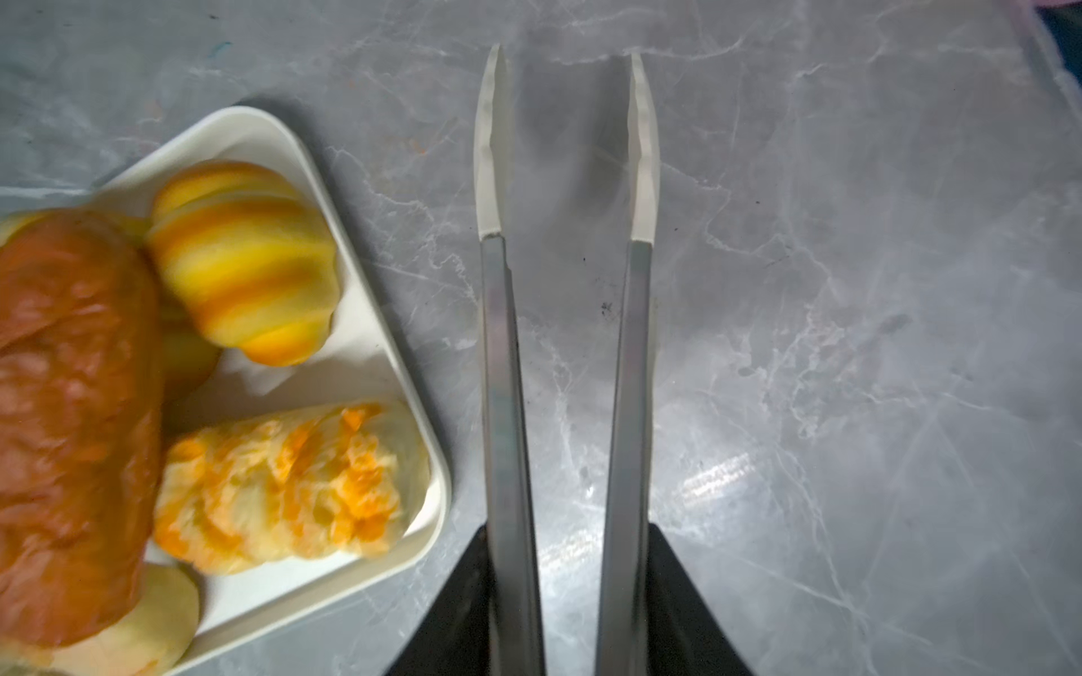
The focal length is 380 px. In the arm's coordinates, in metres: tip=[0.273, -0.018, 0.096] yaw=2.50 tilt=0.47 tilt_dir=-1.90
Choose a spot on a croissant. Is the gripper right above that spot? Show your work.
Croissant: pixel (310, 482)
Where the gripper would land: (561, 543)
Error right in the picture ≈ -0.101 m
Error up in the picture ≈ -0.005 m (measured parallel to the ground, though from here the point appears above the landing spot)
Picture right, in the arm's axes = (cos(yaw), sin(yaw)) = (cos(2.50), sin(2.50)) = (-0.801, 0.598)
Picture up, in the arm's axes = (-sin(yaw), cos(yaw)) = (-0.598, -0.801)
Move = error right * picture right + error up * picture up = -0.101 * (-0.801, 0.598) + (-0.005) * (-0.598, -0.801) = (0.084, -0.056) m
Target = tip + move = (0.273, -0.018) + (0.084, -0.056) = (0.357, -0.074) m
Distance to move = sqrt(0.084^2 + (-0.056)^2) = 0.101 m
Lined up (within 0.02 m)? 0.101 >= 0.02, so no
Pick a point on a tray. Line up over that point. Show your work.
Tray: pixel (253, 601)
Where the gripper would land: (561, 543)
Error right in the picture ≈ -0.179 m
Error up in the picture ≈ -0.088 m
Picture right, in the arm's axes = (cos(yaw), sin(yaw)) = (cos(2.50), sin(2.50)) = (-0.801, 0.598)
Picture up, in the arm's axes = (-sin(yaw), cos(yaw)) = (-0.598, -0.801)
Move = error right * picture right + error up * picture up = -0.179 * (-0.801, 0.598) + (-0.088) * (-0.598, -0.801) = (0.196, -0.037) m
Target = tip + move = (0.273, -0.018) + (0.196, -0.037) = (0.469, -0.055) m
Distance to move = sqrt(0.196^2 + (-0.037)^2) = 0.199 m
Already lined up (within 0.02 m)? 0.199 >= 0.02, so no
